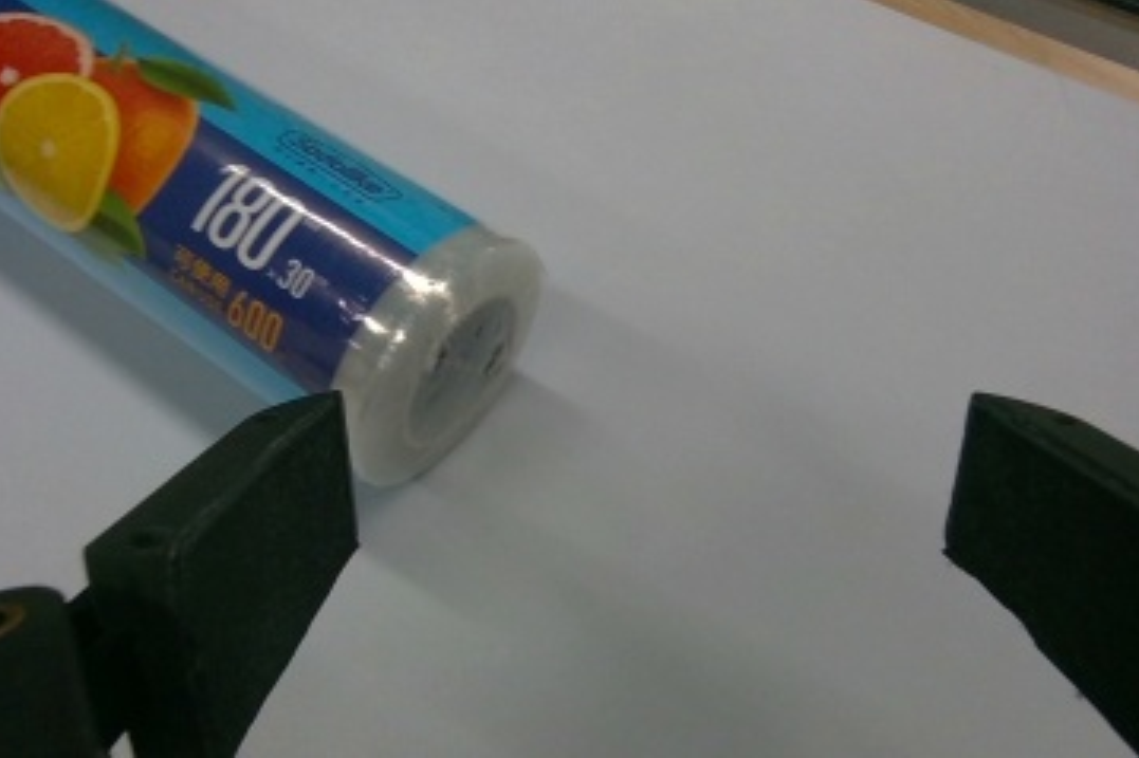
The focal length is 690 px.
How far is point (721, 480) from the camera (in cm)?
17.2
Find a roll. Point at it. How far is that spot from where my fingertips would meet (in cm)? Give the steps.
Where the fingertips would meet: at (646, 417), depth: about 11.2 cm
Roll: at (309, 267), depth: about 12.2 cm
Forward = object depth - fingertip depth = 12.2 - 11.2 = 1.0 cm
Right of the fingertips: about -5.9 cm
Down from the fingertips: about -2.6 cm
Distance = sqrt(forward^2 + right^2 + down^2) = sqrt(1.0^2 + (-5.9)^2 + (-2.6)^2) = 6.5 cm
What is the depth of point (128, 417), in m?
0.157
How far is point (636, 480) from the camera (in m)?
0.168
